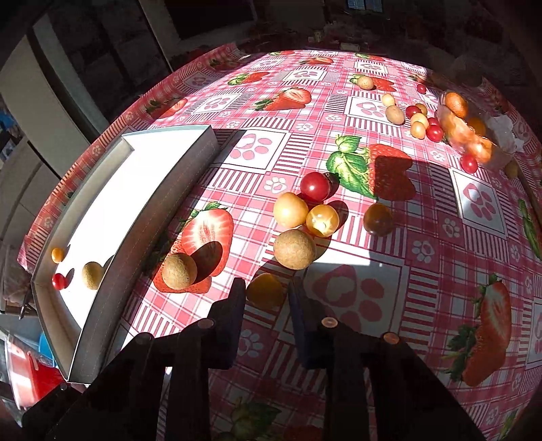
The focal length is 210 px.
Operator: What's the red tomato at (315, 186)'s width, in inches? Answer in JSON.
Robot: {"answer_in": 0.9}
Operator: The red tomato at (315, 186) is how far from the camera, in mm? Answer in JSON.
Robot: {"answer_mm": 141}
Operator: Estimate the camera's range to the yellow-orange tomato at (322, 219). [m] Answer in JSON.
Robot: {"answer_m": 0.126}
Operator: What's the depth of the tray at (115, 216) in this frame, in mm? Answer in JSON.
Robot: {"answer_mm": 199}
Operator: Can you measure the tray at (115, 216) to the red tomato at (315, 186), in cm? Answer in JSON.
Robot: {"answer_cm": 22.0}
